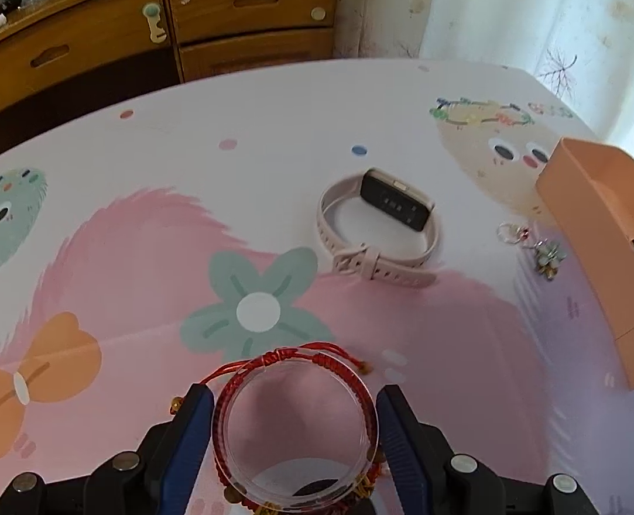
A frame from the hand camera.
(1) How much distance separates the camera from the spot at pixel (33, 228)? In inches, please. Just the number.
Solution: 7.6
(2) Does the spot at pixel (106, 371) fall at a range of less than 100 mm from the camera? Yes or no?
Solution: No
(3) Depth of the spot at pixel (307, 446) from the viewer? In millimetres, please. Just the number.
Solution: 137
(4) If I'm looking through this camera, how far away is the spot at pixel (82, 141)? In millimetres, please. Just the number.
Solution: 245
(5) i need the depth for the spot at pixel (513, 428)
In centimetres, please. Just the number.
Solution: 14.4
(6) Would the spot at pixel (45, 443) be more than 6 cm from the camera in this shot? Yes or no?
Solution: Yes
